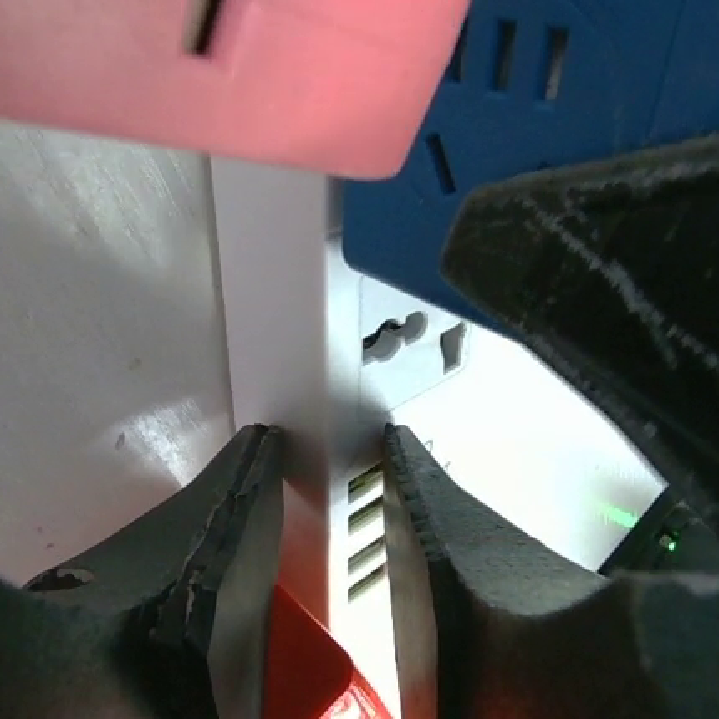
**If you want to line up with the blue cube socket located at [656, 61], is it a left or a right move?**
right

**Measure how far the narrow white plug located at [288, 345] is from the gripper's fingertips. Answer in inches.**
about 1.0 in

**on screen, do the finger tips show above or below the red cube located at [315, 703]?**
above

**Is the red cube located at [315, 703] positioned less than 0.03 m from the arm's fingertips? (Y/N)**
N

